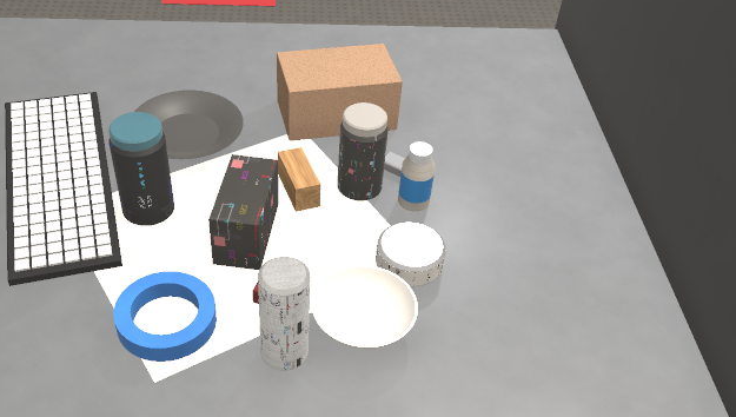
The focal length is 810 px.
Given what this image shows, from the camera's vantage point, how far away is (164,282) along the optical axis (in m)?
0.942

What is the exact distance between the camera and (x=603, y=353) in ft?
3.088

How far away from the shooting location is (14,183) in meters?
1.057

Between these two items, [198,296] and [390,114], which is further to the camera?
[390,114]

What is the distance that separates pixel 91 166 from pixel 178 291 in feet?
0.846

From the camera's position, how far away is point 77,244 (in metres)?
0.986

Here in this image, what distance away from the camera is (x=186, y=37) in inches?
54.01

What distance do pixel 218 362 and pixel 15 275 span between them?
270 mm

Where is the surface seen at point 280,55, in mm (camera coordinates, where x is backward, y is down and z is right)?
(-1191, -222, -127)

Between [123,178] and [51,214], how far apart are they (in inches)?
4.61

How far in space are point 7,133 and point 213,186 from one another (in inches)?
12.04

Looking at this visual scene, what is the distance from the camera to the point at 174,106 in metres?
1.212

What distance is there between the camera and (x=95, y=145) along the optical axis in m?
1.124

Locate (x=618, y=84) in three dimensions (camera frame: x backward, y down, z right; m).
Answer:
(-1.196, -0.181, 0.366)

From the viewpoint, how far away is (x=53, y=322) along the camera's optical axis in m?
0.919
